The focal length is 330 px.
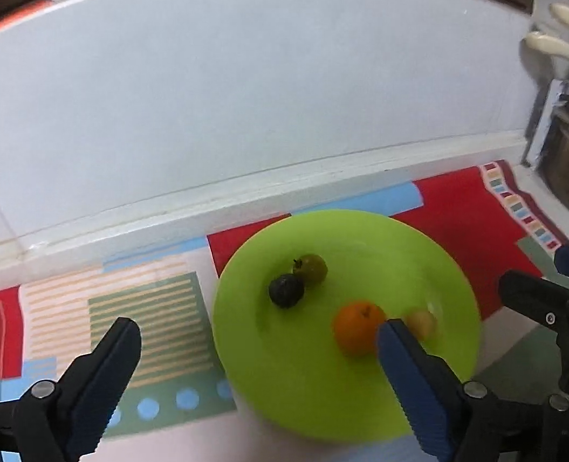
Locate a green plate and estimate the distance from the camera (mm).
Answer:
(371, 244), 302 mm

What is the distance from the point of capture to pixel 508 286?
12.6 cm

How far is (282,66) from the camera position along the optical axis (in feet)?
0.796

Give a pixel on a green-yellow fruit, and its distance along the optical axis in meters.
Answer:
[313, 268], 0.263 meters

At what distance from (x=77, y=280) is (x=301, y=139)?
0.815ft

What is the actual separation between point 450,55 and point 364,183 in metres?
0.176

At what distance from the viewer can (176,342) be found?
0.238 meters

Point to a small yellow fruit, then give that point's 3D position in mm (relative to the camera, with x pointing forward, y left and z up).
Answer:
(422, 322), at (228, -105, -68)

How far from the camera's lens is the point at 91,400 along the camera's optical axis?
68 millimetres

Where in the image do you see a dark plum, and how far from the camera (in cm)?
(286, 290), 24.9 cm

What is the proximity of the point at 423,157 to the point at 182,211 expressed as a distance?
0.273 meters

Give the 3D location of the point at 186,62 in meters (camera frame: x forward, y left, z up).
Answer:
(0.211, 0.070, 0.124)

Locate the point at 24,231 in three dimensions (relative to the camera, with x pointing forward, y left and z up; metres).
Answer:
(0.238, 0.240, 0.000)

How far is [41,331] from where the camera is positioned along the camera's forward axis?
9.10 inches

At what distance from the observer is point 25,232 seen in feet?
0.785

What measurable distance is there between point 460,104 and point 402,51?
0.409ft

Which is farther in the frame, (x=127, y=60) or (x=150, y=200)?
(x=150, y=200)

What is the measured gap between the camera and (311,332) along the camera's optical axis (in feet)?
0.801

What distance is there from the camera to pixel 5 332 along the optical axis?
8.68 inches

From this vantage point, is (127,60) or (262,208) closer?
(127,60)

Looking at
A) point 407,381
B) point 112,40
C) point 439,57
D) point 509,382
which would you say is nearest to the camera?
point 407,381
